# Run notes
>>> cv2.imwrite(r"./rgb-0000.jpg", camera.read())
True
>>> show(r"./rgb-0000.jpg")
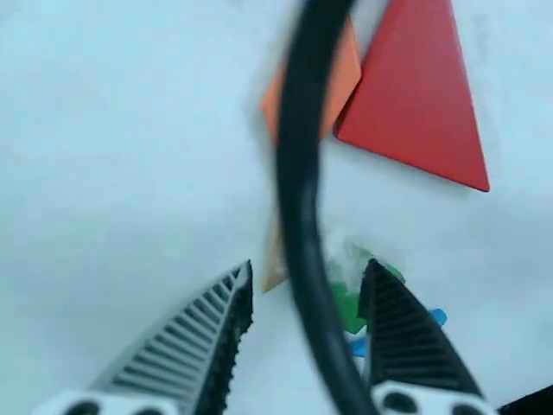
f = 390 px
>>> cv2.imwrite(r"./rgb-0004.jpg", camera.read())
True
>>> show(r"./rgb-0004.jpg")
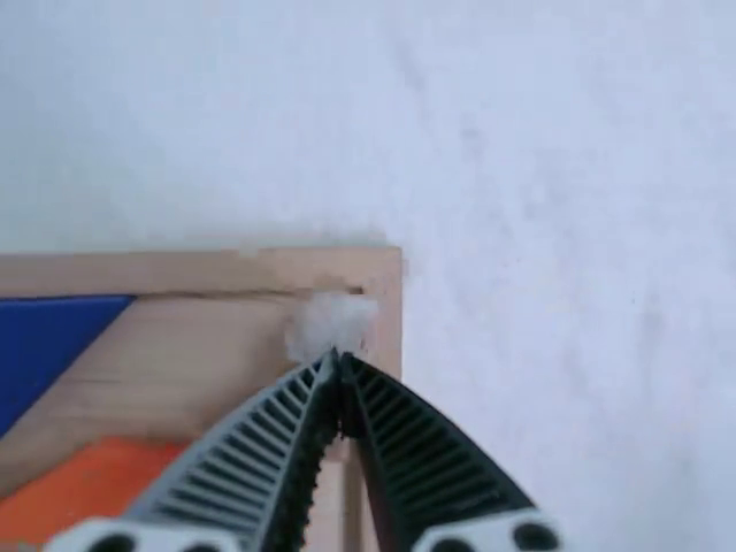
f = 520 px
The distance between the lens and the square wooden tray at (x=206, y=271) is 0.12 m.
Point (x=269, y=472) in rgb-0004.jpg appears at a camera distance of 0.09 m.
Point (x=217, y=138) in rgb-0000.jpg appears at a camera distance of 0.15 m.
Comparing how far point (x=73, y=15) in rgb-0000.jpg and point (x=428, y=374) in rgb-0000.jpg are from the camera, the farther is point (x=73, y=15) in rgb-0000.jpg.
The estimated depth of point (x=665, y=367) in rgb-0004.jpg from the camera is 0.14 m.
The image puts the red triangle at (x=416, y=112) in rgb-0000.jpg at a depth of 0.14 m.
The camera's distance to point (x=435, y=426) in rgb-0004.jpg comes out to 0.10 m.
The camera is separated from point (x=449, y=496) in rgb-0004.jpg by 0.08 m.
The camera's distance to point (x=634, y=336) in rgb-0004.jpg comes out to 0.14 m.
